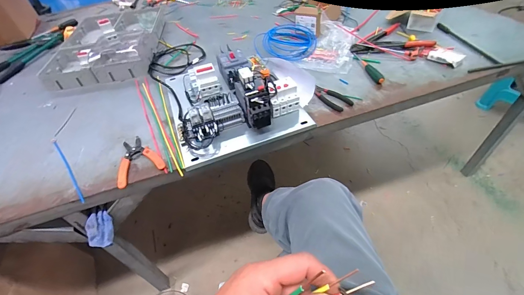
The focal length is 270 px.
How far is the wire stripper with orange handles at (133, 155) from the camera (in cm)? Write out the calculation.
Edges: (116, 184), (165, 163)
True span ~ 12.7 cm
Apparent span = sqrt((165 - 116)**2 + (184 - 163)**2) = 53 px
Depth = focal length * true span / apparent span = 270 * 12.7 / 53 = 64.7 cm
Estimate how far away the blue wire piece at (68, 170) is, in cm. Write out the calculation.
Edges: (53, 138), (84, 202)
True span ~ 17.2 cm
Apparent span = sqrt((84 - 53)**2 + (202 - 138)**2) = 71 px
Depth = focal length * true span / apparent span = 270 * 17.2 / 71 = 65.4 cm
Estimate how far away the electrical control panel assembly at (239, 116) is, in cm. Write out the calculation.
Edges: (174, 122), (312, 76)
True span ~ 39.3 cm
Apparent span = sqrt((312 - 174)**2 + (122 - 76)**2) = 145 px
Depth = focal length * true span / apparent span = 270 * 39.3 / 145 = 73.2 cm
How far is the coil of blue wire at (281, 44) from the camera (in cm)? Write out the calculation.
Edges: (254, 38), (316, 46)
True span ~ 21.9 cm
Apparent span = sqrt((316 - 254)**2 + (46 - 38)**2) = 63 px
Depth = focal length * true span / apparent span = 270 * 21.9 / 63 = 93.9 cm
